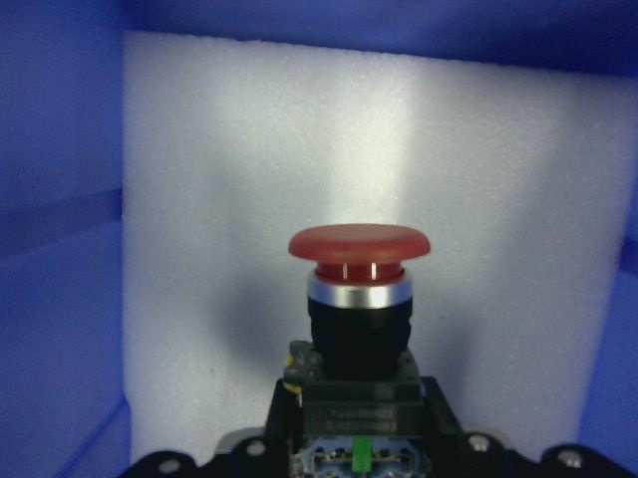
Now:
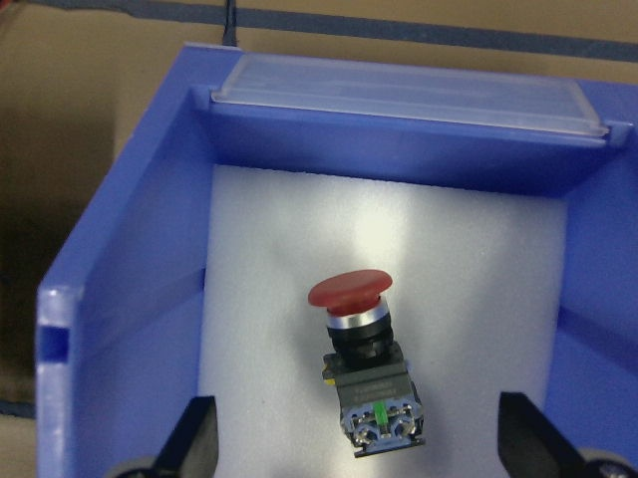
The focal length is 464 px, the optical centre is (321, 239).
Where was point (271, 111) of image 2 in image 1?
out of view
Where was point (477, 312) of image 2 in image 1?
[507, 246]
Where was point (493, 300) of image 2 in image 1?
[532, 229]
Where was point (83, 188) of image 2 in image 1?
out of view
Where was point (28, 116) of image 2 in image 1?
out of view
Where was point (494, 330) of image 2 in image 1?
[531, 271]
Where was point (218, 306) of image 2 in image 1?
[143, 241]
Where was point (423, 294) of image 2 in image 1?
[432, 221]
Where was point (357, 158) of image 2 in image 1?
[336, 12]
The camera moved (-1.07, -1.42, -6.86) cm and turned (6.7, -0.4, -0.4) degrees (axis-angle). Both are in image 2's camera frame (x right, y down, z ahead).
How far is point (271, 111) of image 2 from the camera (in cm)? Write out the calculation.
Same point in image 1: out of view, so can't triangulate
Estimated depth ~ 18.8 cm
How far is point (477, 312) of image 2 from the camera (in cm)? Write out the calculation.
Same point in image 1: (507, 246)
Lens distortion: small
Corrected for the turn = (507, 246) rotated by (-6.7, 0.4, 0.4) degrees = (512, 302)
Shift in x = 512 - 477 = 35 px
Pixels from centre = 512 - 321 = 191 px
Depth = (focal length * move right - pixels from centre * move ahead) / shift = (464 * (-1.07) - 191 * (-6.86)) / 35 = (-496.48 - (-1310.26)) / 35 = 813.78 / 35 = 23.3 cm
